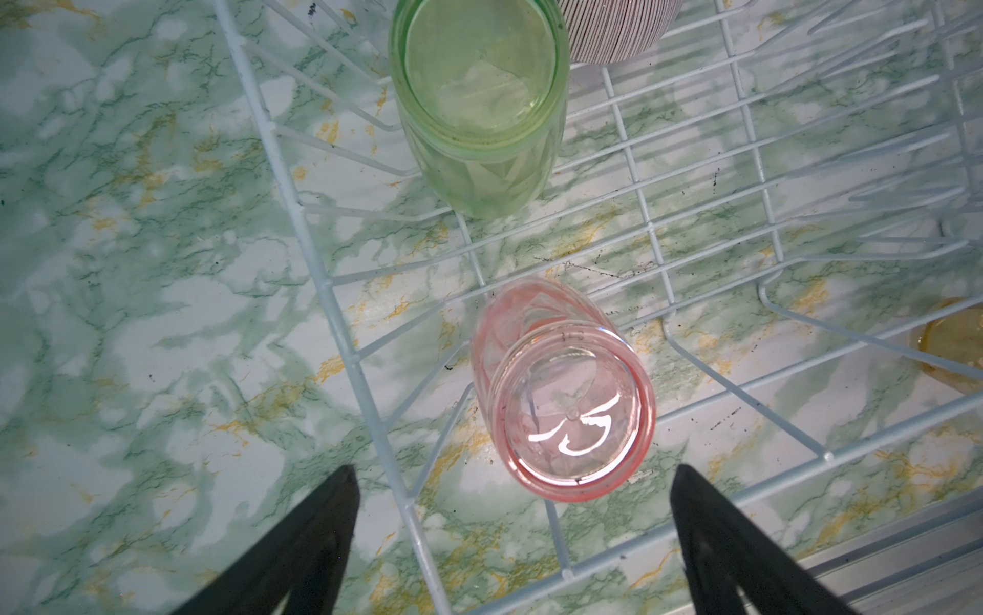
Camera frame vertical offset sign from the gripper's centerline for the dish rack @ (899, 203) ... up
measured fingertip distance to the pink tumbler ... 4.1 centimetres
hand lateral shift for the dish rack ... right by 29.1 centimetres
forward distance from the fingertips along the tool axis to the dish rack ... 18.9 centimetres
